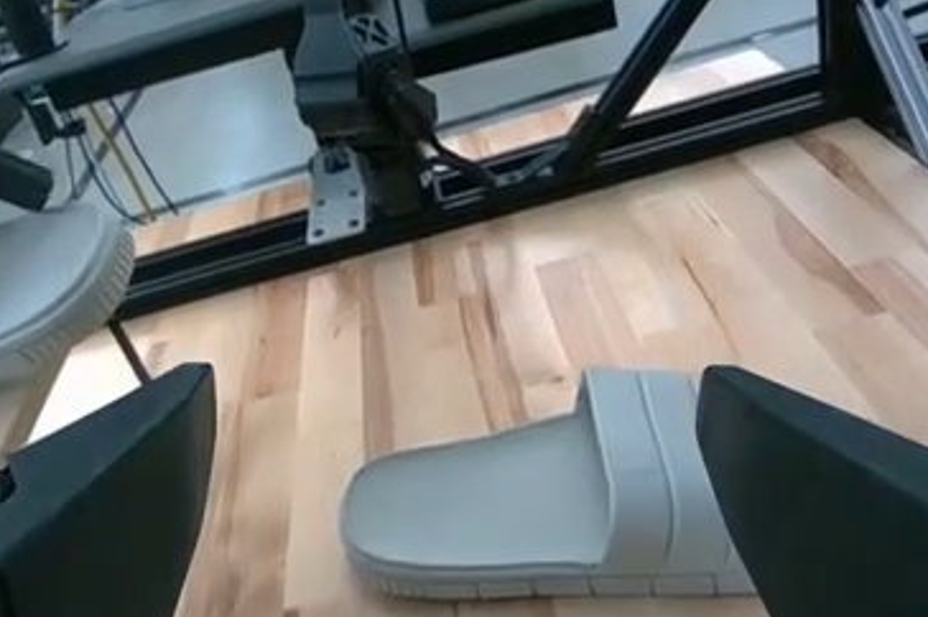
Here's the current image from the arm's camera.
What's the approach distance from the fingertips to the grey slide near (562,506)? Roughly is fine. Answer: 22 cm
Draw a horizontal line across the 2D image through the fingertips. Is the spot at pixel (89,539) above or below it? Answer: below
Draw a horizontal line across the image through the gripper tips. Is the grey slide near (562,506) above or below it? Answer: below
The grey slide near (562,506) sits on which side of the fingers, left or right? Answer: right
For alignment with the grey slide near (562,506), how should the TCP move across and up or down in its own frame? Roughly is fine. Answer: 7 cm right and 18 cm down
